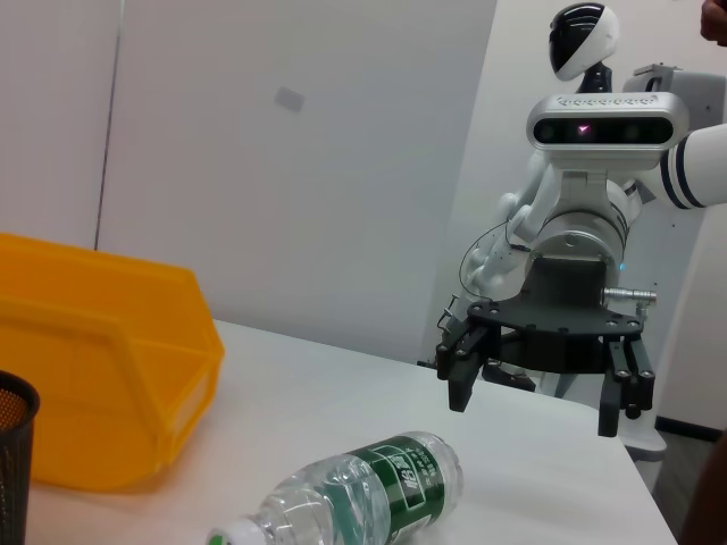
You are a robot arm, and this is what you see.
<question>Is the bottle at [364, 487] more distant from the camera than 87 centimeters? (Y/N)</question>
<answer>N</answer>
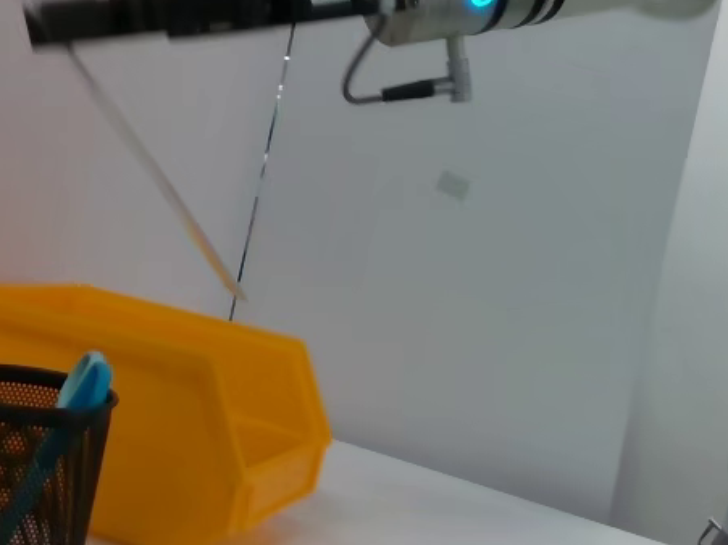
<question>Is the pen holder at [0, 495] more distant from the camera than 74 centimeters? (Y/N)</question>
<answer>N</answer>
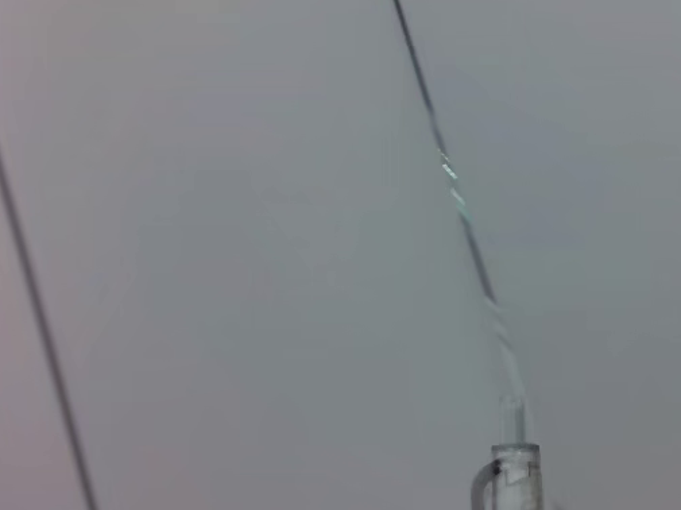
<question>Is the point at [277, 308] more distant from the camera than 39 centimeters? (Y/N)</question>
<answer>Y</answer>
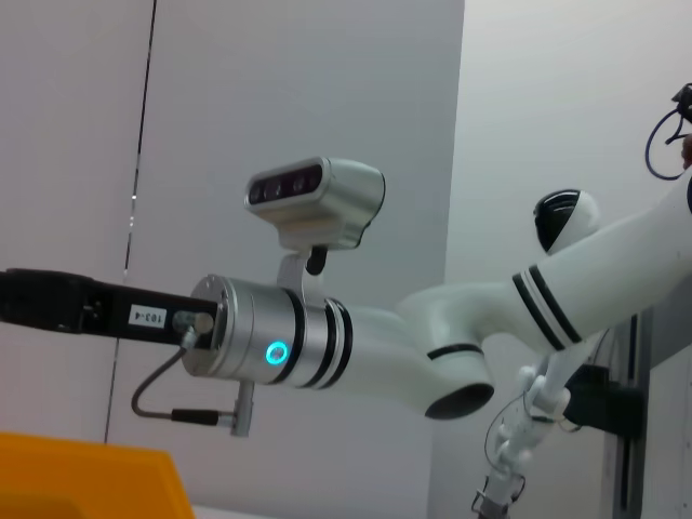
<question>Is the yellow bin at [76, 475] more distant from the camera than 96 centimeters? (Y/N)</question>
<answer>N</answer>
